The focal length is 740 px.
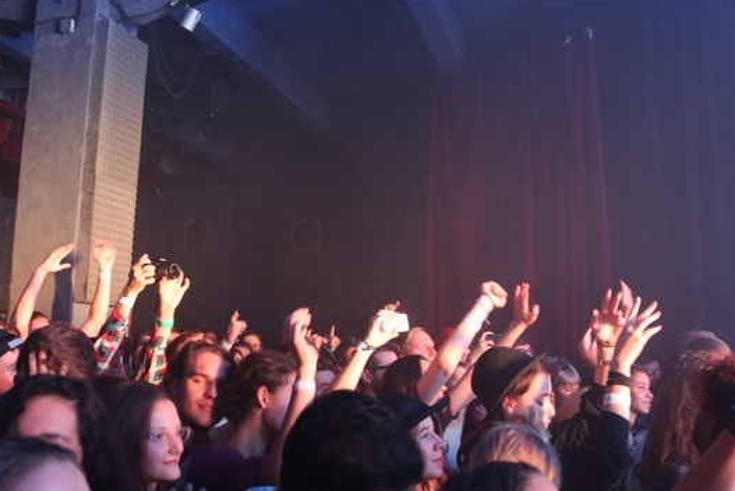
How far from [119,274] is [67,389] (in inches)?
151

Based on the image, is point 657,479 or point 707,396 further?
point 657,479

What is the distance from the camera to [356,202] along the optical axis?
11617 mm

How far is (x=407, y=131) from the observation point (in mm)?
11118

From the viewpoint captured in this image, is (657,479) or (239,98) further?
(239,98)

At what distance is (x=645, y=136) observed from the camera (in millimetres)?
8833

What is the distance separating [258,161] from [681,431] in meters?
10.2

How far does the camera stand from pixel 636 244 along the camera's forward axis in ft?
29.0

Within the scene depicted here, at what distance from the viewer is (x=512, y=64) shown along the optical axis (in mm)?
8820

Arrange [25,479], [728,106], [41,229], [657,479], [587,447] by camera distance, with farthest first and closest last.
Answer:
[728,106], [41,229], [657,479], [587,447], [25,479]

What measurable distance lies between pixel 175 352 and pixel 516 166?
6191mm

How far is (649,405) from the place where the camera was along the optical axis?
4.11m

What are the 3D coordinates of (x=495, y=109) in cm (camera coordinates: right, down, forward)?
(152, -163, 893)

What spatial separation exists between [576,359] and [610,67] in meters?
3.57

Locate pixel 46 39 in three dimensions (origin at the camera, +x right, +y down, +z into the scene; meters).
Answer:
(-2.57, -1.65, 5.68)

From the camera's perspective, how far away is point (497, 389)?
9.89ft

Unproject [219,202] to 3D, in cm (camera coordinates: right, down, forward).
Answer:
(-257, -74, 1261)

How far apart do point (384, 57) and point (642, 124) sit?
3.21 m

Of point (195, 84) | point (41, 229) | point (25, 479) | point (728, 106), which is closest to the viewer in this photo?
point (25, 479)

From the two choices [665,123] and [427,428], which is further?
[665,123]

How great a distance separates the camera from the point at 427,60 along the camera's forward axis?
947cm

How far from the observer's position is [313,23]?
852cm

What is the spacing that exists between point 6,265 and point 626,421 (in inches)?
498
